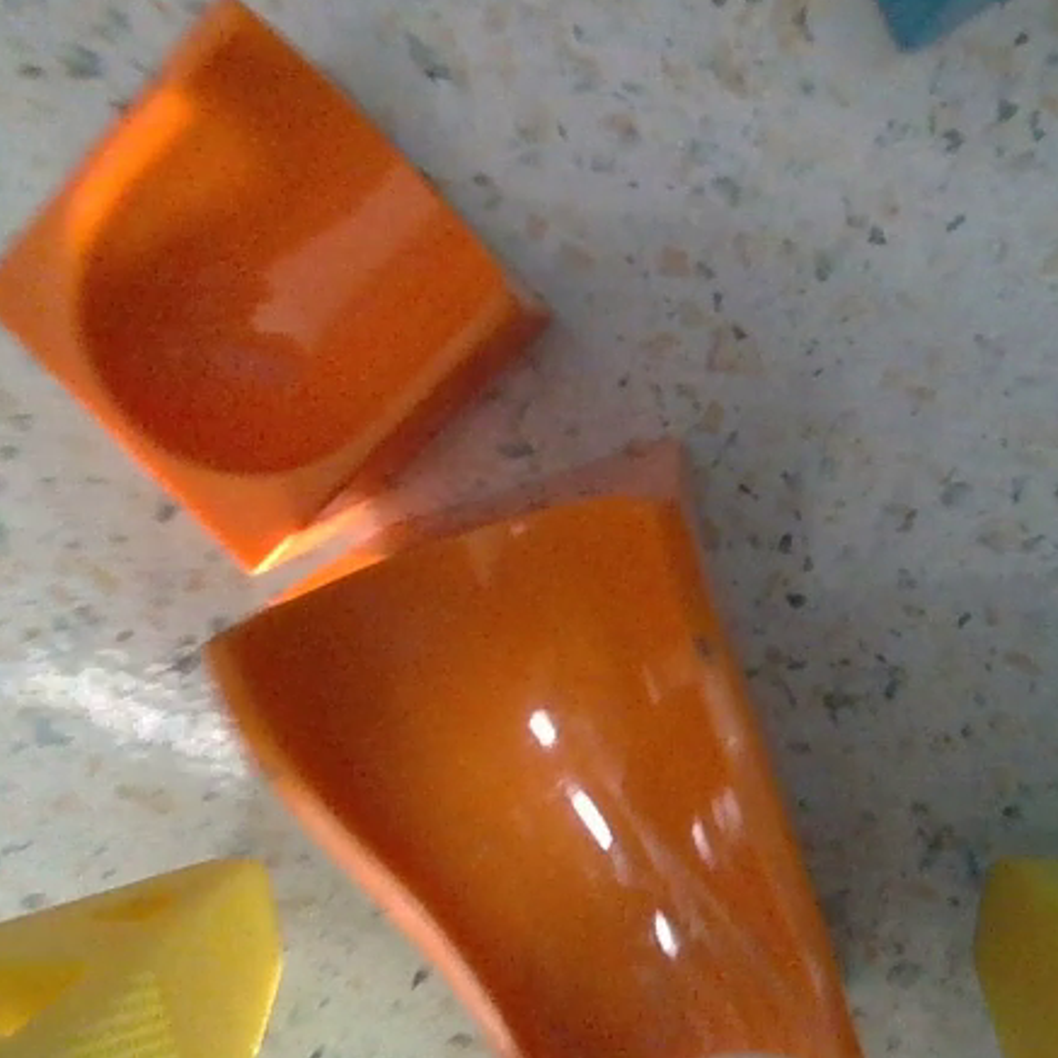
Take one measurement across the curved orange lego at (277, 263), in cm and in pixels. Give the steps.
Real size ≈ 3.3 cm
Edges: (108, 430), (393, 150)
Size in pixels = √((393 - 108)² + (430 - 150)²) = 400 px
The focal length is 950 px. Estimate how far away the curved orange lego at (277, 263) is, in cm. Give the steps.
Distance = focal length · real size / size in pixels = 950 · 3.3 / 400 = 7.8 cm
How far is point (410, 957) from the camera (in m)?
0.106
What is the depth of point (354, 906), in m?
0.105
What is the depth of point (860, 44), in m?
0.083
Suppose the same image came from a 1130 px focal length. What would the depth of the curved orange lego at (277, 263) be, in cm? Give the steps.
Distance = focal length · real size / size in pixels = 1130 · 3.3 / 400 = 9.3 cm
